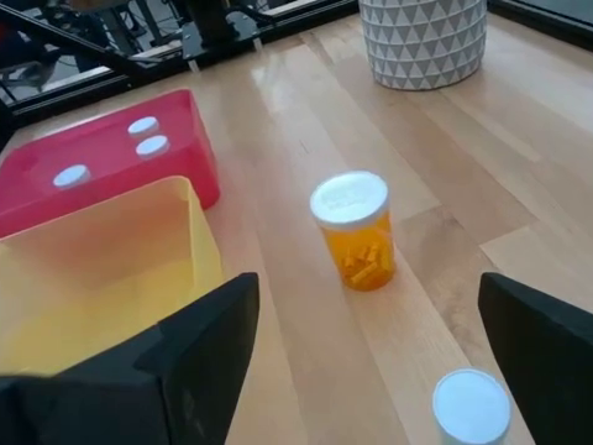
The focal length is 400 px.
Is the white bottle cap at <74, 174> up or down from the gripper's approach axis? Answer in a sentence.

To aim directly at the white bottle cap at <74, 174>, the end effector must shift, in its own frame, down.

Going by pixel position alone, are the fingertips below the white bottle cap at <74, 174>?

Yes.

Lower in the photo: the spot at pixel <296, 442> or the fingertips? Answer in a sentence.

The spot at pixel <296, 442> is lower in the photo.

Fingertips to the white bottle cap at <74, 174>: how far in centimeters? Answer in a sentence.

The straight-line distance between the gripper tips and the white bottle cap at <74, 174> is 31.7 cm.

